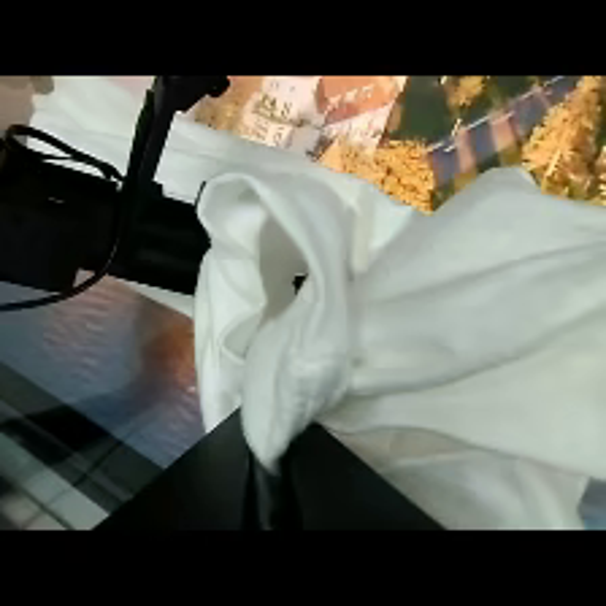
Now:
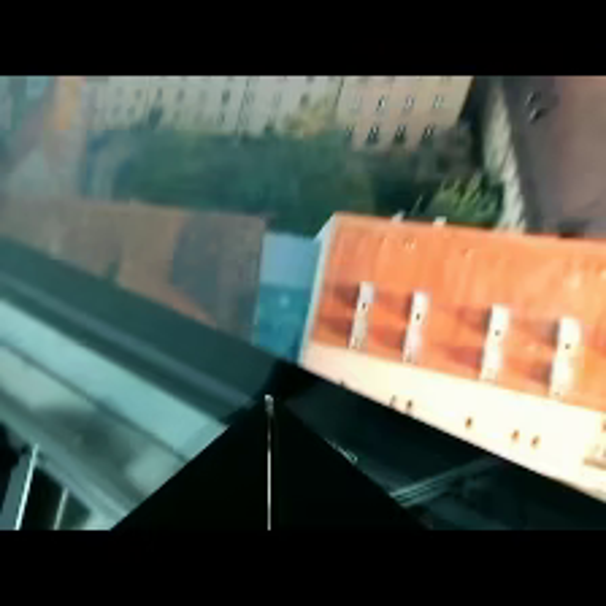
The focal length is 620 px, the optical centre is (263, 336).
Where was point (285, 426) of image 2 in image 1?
on the gripper
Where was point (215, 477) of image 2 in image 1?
on the gripper
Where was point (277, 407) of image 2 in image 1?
on the gripper
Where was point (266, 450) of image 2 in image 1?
on the gripper
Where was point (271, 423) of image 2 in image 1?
on the gripper
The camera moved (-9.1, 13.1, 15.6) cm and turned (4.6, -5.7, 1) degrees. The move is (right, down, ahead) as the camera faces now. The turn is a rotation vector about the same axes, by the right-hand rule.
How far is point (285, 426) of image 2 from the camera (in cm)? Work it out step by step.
Match in image 1: it moves with the camera, so can't triangulate
Depth by eye ≈ 14.8 cm
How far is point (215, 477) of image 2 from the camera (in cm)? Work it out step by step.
Match in image 1: it moves with the camera, so can't triangulate
Depth by eye ≈ 11.8 cm
